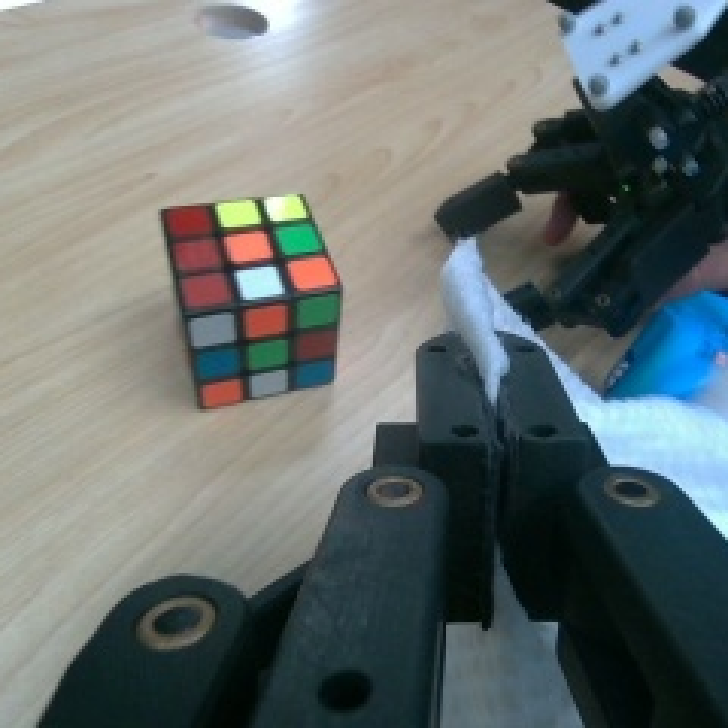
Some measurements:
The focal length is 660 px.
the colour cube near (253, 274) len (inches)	3.0
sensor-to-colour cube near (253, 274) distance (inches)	9.2
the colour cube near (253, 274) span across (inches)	2.2
